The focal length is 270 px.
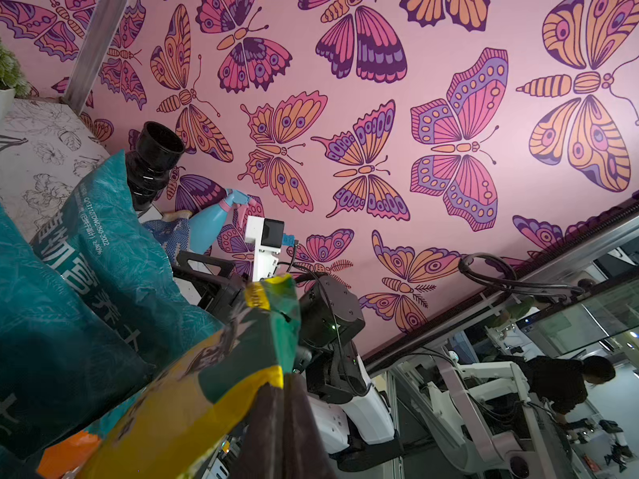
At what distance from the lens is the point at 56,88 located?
582mm

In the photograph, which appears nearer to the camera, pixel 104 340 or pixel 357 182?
pixel 104 340

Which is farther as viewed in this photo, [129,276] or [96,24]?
[96,24]

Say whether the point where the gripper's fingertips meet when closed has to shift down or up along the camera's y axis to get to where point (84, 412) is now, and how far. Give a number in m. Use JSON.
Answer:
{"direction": "down", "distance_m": 0.053}

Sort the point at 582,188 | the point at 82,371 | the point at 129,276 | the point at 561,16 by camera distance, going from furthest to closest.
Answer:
the point at 582,188 > the point at 561,16 > the point at 129,276 > the point at 82,371

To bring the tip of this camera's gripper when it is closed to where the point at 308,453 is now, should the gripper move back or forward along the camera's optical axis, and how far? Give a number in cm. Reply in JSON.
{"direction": "back", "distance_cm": 3.3}

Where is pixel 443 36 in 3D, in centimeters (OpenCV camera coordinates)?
(20.9, -32.7, 48.9)

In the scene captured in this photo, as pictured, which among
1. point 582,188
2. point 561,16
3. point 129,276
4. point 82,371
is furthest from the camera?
point 582,188

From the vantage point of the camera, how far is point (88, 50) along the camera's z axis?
1.872 ft

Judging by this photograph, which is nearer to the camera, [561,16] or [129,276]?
[129,276]

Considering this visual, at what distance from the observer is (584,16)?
455 millimetres

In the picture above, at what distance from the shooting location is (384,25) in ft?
1.630

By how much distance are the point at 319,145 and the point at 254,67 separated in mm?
206

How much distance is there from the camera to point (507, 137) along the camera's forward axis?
20.37 inches

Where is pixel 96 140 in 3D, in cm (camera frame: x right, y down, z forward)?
(-56.7, -23.5, 60.6)

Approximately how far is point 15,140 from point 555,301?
3.218 ft

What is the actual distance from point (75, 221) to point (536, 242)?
0.707 metres

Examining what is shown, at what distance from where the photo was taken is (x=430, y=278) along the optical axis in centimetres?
62.0

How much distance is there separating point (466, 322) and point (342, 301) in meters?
0.412

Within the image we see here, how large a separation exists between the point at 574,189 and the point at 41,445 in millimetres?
741

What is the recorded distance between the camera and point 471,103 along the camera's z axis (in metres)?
0.512

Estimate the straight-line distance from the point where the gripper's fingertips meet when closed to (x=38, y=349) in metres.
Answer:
0.158

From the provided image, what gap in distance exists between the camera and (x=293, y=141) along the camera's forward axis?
1.916 ft

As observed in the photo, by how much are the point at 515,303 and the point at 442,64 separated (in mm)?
428

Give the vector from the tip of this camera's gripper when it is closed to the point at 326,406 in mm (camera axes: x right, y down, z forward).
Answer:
(21, 224, 384)

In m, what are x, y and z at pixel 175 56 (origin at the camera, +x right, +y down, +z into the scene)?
(-0.329, -0.391, 0.566)

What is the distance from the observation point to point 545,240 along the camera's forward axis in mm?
559
